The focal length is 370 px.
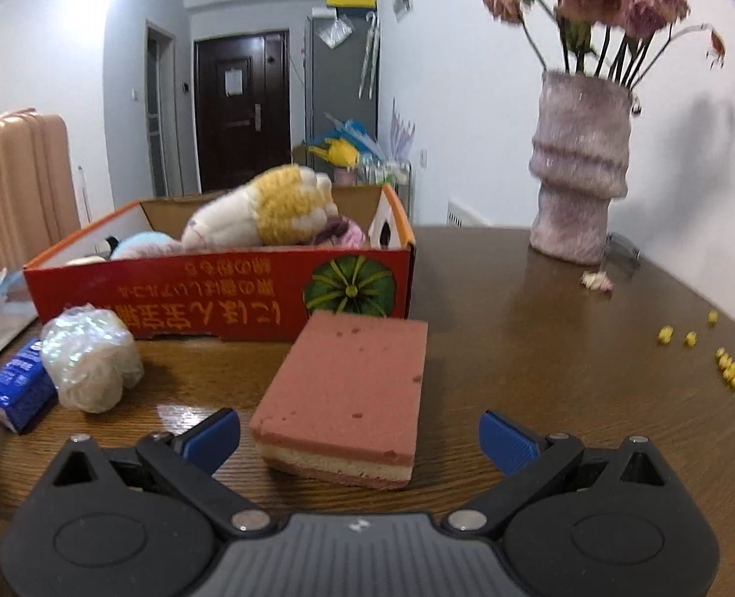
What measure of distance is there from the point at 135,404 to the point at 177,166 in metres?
3.967

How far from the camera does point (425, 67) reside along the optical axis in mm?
1469

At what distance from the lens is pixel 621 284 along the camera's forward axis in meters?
0.365

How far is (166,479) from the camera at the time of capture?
62 millimetres

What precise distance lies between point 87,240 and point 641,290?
628mm

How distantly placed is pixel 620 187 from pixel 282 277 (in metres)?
0.404

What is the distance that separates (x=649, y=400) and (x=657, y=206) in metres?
0.433

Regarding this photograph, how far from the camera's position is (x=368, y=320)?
0.704ft

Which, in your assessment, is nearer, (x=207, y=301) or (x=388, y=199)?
(x=207, y=301)

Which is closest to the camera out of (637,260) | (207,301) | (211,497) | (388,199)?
(211,497)

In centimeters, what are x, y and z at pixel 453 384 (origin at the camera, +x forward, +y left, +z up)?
(21.6, -5.2, -5.2)

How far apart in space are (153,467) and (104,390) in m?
0.149

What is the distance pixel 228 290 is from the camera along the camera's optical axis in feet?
0.747

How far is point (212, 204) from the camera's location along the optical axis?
26.5cm

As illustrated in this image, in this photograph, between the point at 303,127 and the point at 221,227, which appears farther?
the point at 303,127

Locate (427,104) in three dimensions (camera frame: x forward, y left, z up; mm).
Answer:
(1525, -277, 900)

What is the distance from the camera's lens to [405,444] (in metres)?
0.136

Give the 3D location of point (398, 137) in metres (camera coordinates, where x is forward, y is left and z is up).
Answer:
(2.068, -0.186, 0.967)

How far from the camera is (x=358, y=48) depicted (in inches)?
92.31

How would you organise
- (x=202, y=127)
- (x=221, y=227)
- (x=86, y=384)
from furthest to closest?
(x=202, y=127) > (x=221, y=227) > (x=86, y=384)

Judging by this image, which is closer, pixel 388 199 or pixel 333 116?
pixel 388 199

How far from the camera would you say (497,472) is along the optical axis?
0.157m

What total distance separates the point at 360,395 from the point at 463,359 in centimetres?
10.3
